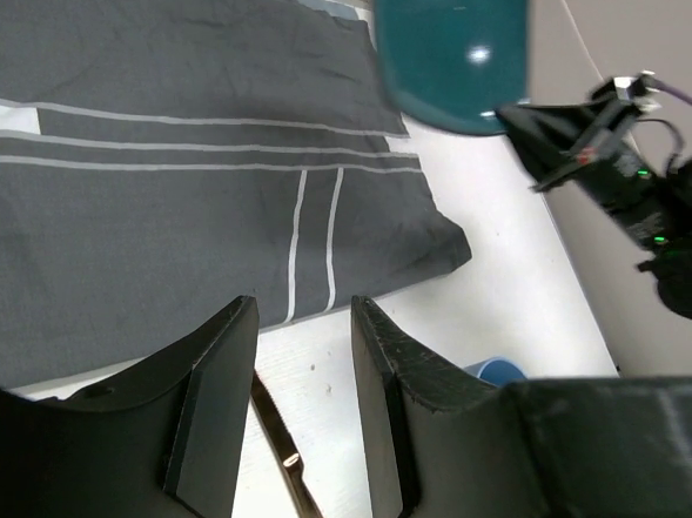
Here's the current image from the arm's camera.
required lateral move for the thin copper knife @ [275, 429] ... Left.
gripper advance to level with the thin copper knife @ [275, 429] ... 0.049 metres.
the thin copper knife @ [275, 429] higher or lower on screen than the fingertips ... Lower.
